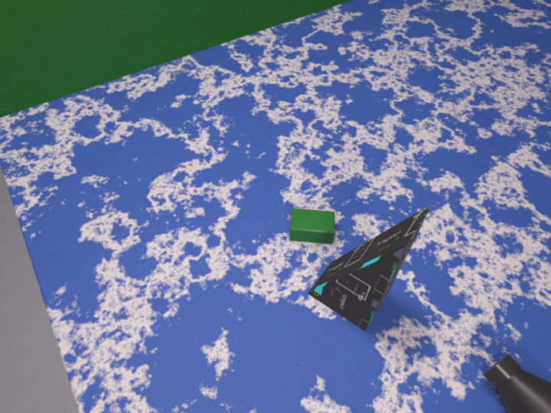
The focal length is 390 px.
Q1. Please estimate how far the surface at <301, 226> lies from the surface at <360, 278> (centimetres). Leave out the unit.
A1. 12.5

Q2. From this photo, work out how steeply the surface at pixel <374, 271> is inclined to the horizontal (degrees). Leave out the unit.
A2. 90

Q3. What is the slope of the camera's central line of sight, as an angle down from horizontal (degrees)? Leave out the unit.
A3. 52

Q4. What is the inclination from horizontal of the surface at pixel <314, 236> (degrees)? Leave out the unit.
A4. 90

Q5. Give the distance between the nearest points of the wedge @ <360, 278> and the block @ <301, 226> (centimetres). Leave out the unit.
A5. 2.3

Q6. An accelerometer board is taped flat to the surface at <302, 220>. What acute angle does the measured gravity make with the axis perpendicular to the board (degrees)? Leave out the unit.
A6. 0

